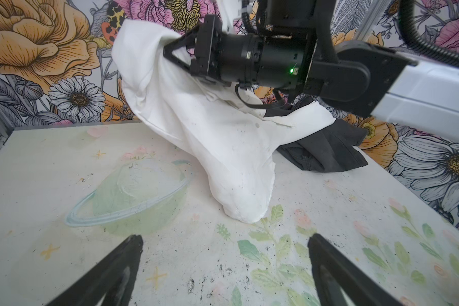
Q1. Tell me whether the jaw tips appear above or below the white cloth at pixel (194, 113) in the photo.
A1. Below

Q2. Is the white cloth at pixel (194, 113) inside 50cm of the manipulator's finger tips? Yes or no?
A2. Yes

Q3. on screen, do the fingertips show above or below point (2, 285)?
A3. Above

